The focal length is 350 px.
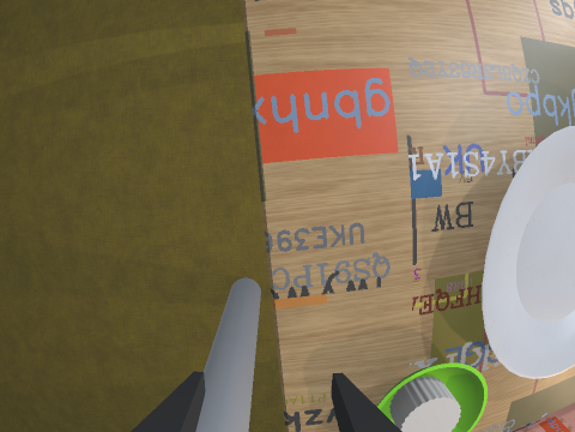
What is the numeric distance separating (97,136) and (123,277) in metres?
0.44

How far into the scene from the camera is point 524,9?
185 millimetres

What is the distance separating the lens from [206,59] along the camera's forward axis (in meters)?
0.93

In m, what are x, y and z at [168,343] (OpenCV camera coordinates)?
(-0.381, 0.412, 1.041)

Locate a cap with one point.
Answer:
[424,407]

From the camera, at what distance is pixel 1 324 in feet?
3.32

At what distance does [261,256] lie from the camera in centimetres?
101.4

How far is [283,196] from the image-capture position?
7.75 inches

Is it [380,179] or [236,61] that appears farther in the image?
[236,61]

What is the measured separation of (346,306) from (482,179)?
11.7 centimetres

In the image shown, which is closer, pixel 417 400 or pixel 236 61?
pixel 417 400

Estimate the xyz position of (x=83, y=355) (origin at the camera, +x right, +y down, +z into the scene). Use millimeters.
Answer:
(-720, 498, 1039)

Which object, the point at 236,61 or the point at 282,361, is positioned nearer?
the point at 282,361

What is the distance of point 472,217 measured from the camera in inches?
8.02

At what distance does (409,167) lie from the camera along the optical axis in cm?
19.8

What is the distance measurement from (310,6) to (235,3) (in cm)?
90.0

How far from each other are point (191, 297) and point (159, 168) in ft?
1.29

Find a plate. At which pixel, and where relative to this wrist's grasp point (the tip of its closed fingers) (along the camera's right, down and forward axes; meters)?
(562, 253), offset (0.212, -0.039, 0.077)

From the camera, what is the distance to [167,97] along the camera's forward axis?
939 millimetres
